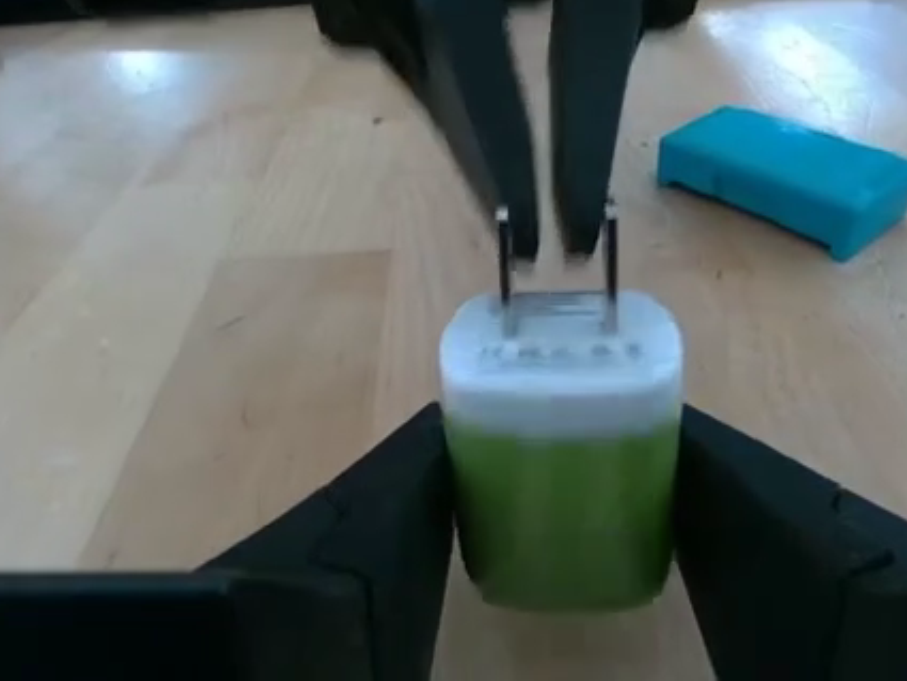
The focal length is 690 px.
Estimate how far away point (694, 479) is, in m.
0.089
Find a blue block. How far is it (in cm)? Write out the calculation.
Position in the image: (812, 180)
Edge pixels: (662, 138), (901, 218)
Size in the image = sqrt((901 - 662)^2 + (218 - 138)^2) = 252 px
True size ≈ 6.7 cm
Distance from the camera = focal length * true size / size in the image = 690 * 6.7 / 252 = 18.3 cm
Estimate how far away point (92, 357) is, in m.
0.161
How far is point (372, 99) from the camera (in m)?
0.283
